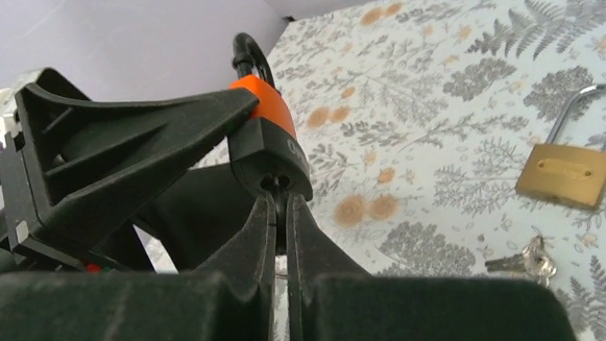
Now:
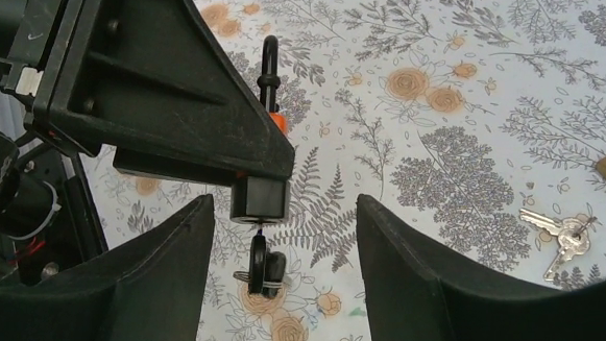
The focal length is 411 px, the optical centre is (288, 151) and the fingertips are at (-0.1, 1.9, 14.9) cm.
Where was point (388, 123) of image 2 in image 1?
[350, 251]
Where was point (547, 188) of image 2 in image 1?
[494, 232]
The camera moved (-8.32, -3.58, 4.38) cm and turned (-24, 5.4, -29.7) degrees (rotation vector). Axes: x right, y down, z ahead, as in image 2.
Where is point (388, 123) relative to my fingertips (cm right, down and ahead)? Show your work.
In image 1: (350, 251)
Lens distortion: small
With the camera's turn undone = (350, 251) rotated by (24, -5.4, 29.7) degrees = (299, 91)
Parallax in x = 299 − 388 = -89 px
Pixels from centre = 299 − 288 = 11 px
Depth = (focal length × move right − pixels from centre × move ahead) / parallax = (411 × (-8.32) − 11 × 4.38) / (-89) = (-3419.52 − 48.18) / (-89) = -3467.7 / (-89) = 39.0 cm
Right of the camera = (x − centre x) × depth / focal length = (388 − 288) × 39.0 / 411 = 9.5 cm
Down from the camera = (y − centre y) × depth / focal length = (123 − 151) × 39.0 / 411 = -2.7 cm
Offset = (right, down, depth) − fingertips = (9.5, -2.7, 39.0) − (-0.1, 1.9, 14.9) = (9.6, -4.6, 24.1) cm
Between the fingers? no
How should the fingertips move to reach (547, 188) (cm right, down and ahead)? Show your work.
In image 1: (494, 232)
Lens distortion: small
With the camera's turn undone = (494, 232) rotated by (24, -5.4, 29.7) degrees = (422, 141)
Parallax in x = 422 − 547 = -125 px
Pixels from centre = 422 − 288 = 134 px
Depth = (focal length × move right − pixels from centre × move ahead) / parallax = (411 × (-8.32) − 134 × 4.38) / (-125) = (-3419.52 − 586.92) / (-125) = -4006.44 / (-125) = 32.1 cm
Right of the camera ≈ 20.5 cm
Down from the camera ≈ 2.9 cm
Offset = (right, down, depth) − fingertips = (20.5, 2.9, 32.1) − (-0.1, 1.9, 14.9) = (20.6, 1.0, 17.2) cm
Between the fingers? no
